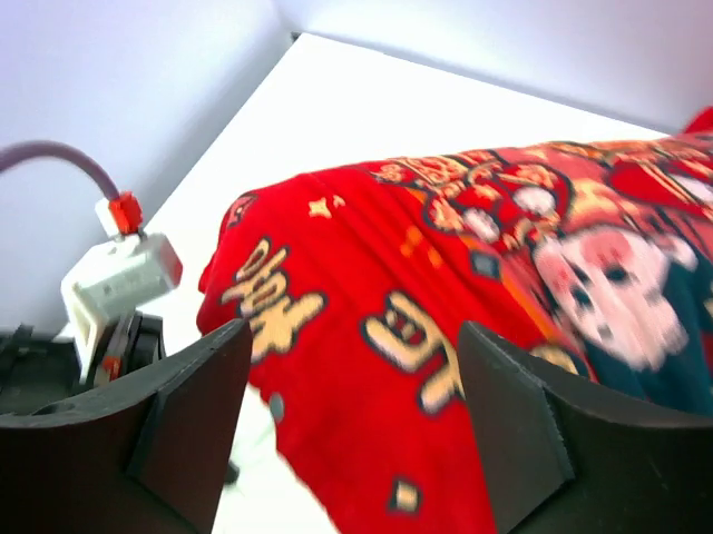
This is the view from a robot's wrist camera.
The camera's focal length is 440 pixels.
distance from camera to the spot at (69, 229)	26.9 in
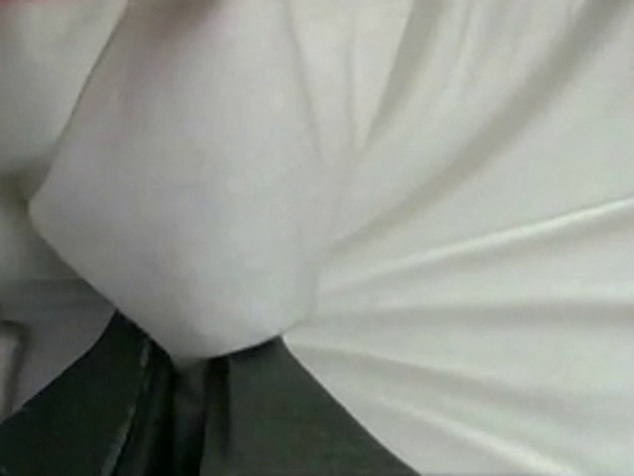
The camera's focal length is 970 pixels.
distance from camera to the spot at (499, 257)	5.8 in
